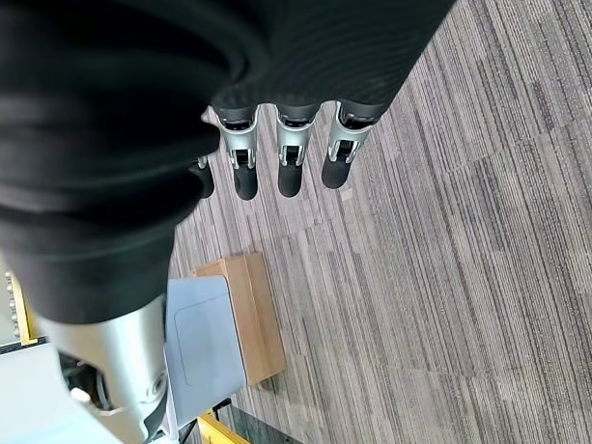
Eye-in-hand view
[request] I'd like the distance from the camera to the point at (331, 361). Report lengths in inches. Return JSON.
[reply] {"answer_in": 31.6}
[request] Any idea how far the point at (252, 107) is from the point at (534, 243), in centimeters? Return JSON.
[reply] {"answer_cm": 49.1}
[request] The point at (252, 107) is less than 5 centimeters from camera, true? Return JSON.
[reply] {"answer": false}
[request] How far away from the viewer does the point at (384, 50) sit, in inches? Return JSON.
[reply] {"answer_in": 3.1}
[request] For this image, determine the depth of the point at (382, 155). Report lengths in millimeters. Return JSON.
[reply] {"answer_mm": 613}
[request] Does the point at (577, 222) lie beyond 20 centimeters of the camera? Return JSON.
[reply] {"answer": true}
